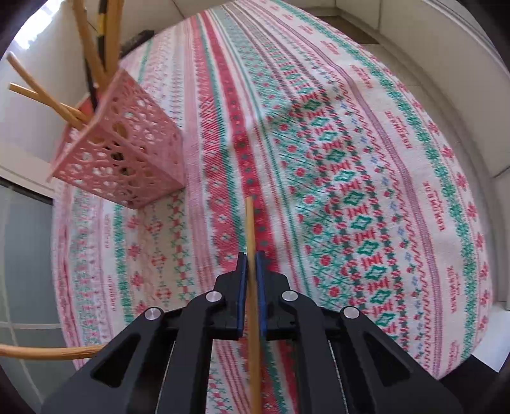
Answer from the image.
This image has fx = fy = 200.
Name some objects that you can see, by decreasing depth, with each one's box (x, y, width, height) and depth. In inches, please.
- patterned tablecloth: [53, 0, 438, 413], 4.7 in
- pink utensil holder: [51, 69, 134, 140], 4.0 in

